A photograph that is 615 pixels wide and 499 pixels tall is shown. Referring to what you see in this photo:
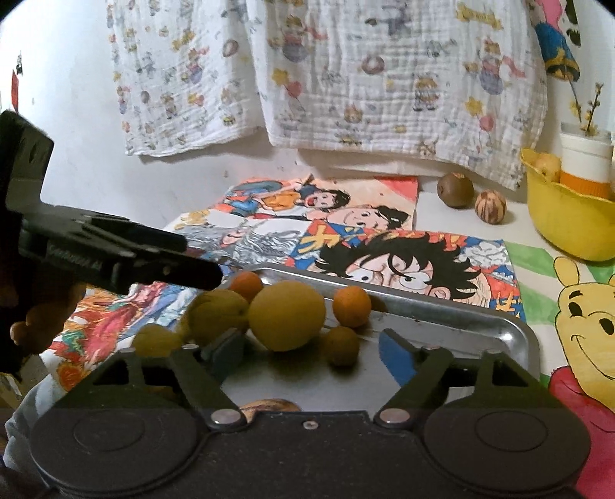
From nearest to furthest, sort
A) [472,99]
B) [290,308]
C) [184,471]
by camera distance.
[184,471], [290,308], [472,99]

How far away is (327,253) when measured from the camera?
13.76 inches

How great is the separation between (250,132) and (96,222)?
41.0 cm

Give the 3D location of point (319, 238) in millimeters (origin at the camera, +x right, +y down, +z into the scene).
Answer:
(11, -34, 377)

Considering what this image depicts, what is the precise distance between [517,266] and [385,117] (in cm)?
29.5

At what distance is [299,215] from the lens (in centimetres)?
45.2

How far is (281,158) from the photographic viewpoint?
1.808 ft

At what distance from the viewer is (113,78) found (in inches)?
21.51

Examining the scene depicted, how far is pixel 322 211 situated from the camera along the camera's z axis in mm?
452

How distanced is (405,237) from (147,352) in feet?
1.014

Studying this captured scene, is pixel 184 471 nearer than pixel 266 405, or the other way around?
pixel 184 471

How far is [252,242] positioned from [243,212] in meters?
0.111

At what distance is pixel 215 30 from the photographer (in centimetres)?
39.2

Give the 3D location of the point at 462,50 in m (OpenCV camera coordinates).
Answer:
(0.218, -0.307, 0.283)

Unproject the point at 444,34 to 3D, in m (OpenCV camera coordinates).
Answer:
(0.193, -0.333, 0.281)

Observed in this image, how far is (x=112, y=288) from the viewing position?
0.349ft

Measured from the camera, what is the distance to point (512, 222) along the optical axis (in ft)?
1.151

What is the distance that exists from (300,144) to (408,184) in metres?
0.196

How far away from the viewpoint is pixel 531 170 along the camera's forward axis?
26.4 cm

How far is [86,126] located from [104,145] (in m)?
0.151

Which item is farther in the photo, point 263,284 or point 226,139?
point 226,139

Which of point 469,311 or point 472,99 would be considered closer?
point 469,311

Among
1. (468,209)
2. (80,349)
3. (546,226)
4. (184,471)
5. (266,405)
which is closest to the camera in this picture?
(184,471)
